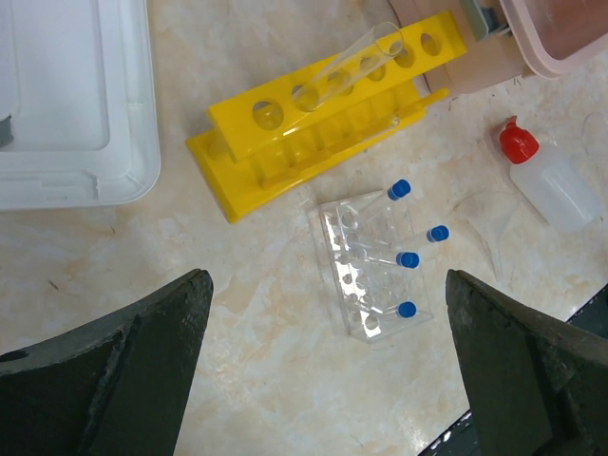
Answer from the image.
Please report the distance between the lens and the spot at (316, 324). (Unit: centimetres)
38.3 cm
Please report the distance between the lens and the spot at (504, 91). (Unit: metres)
0.487 m
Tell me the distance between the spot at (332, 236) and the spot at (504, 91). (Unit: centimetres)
29.5 cm
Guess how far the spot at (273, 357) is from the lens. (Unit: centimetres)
36.6 cm
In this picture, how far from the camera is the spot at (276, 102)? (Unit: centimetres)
28.0 cm
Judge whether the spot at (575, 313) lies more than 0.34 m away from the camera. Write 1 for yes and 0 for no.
1
